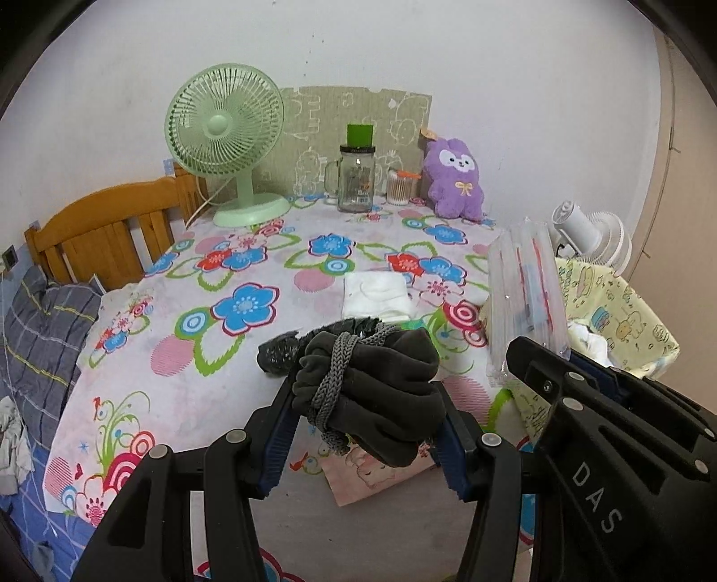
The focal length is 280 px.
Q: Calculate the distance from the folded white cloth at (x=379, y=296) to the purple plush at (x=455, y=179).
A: 407 millimeters.
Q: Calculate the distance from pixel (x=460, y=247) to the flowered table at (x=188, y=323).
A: 431 millimeters.
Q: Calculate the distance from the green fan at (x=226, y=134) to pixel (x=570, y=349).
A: 497 millimeters.
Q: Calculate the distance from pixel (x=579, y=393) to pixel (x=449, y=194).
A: 555 millimeters.
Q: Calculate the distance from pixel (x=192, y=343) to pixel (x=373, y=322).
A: 195 millimeters.
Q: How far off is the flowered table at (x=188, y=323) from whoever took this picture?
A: 279 millimeters.
